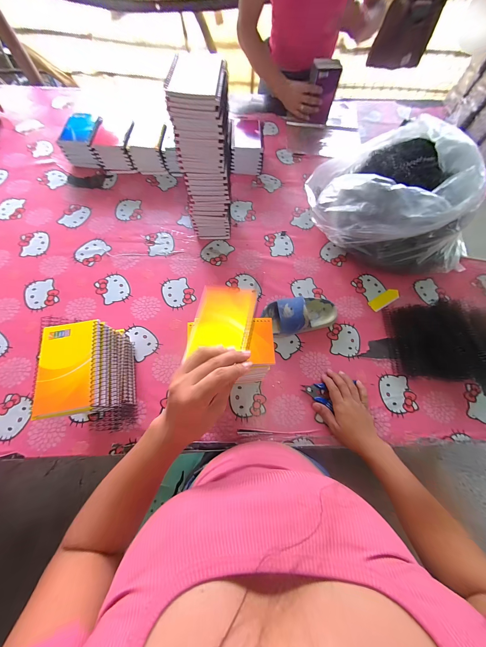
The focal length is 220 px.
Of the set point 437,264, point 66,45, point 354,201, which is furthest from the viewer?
point 66,45

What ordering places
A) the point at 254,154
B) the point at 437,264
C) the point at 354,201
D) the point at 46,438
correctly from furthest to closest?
the point at 254,154 → the point at 437,264 → the point at 354,201 → the point at 46,438

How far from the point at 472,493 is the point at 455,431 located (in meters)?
1.174

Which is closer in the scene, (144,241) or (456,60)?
(144,241)

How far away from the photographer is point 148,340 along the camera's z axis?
1.645 feet

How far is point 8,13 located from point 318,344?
76.78 inches

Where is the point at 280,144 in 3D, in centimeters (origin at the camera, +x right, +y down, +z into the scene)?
(13.1, -62.0, 76.9)

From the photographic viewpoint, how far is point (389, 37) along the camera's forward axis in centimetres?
113.0

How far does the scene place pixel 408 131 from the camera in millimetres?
519

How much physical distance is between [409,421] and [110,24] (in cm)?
205.7

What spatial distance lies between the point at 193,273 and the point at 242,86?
1.420 metres

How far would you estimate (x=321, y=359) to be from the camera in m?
0.495

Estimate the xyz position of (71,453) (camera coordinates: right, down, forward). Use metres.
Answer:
(-0.324, 0.247, 0.421)

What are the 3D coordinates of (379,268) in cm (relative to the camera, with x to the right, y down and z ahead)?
(35.3, -14.1, 57.4)

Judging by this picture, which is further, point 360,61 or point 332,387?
point 360,61

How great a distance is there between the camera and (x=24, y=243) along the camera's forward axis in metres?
0.581

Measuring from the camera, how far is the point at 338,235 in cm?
54.6

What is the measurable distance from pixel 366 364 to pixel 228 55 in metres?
1.670

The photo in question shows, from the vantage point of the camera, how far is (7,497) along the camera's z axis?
1.171 m

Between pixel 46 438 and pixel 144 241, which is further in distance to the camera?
pixel 144 241

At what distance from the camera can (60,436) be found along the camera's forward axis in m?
0.426

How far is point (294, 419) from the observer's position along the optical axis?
44.7 cm

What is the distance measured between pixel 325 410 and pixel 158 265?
0.515 meters
